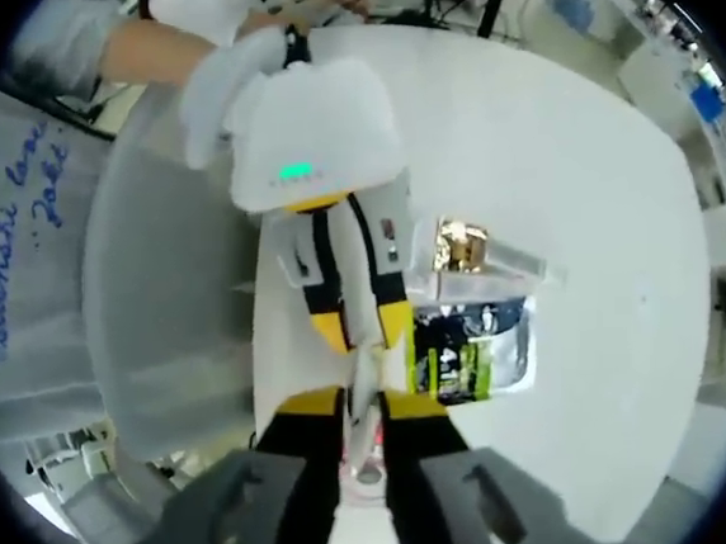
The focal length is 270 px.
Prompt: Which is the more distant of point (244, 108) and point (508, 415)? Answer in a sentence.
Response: Point (508, 415) lies farther out.

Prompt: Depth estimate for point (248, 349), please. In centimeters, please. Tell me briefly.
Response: Depth: 30.9 centimeters.

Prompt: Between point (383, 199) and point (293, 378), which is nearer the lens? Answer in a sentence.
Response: The nearer one is point (383, 199).

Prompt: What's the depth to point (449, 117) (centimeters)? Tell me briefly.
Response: Close to 29.9 centimeters.

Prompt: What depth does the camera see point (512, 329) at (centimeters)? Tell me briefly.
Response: Somewhere near 26.2 centimeters.

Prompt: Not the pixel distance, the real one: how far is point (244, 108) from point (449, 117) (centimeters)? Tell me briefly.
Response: roughly 31.7 centimeters

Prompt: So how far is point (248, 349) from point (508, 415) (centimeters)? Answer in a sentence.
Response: My estimate is 33.6 centimeters.

